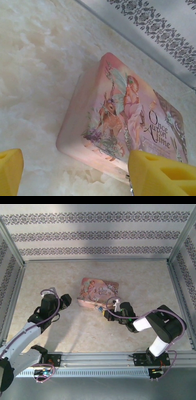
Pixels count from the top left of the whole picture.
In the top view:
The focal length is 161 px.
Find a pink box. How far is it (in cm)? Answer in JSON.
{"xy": [122, 114], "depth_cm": 24.7}
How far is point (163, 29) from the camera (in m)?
0.540
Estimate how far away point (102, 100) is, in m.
0.233
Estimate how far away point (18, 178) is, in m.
0.089
